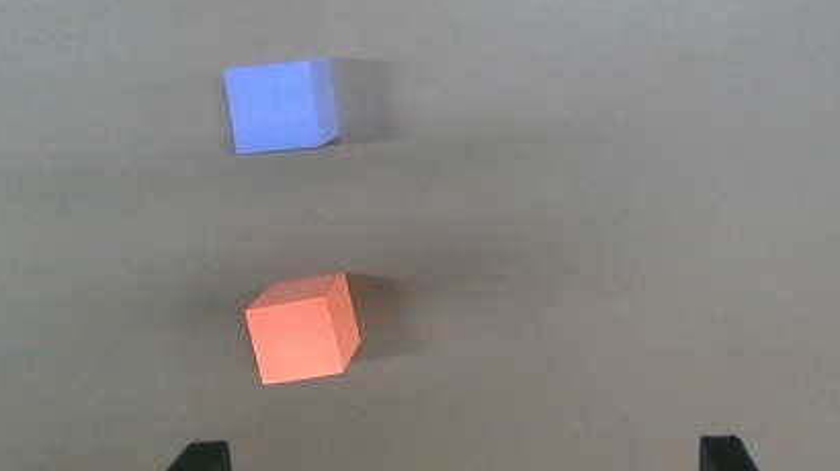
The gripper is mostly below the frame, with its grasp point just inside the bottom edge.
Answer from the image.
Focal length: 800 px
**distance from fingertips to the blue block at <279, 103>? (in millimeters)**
423 millimeters.

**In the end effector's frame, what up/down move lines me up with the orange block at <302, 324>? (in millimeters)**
105 millimeters down.

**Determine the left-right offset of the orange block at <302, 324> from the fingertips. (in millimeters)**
144 millimeters to the left.

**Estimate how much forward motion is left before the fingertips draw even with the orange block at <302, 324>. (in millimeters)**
405 millimeters.

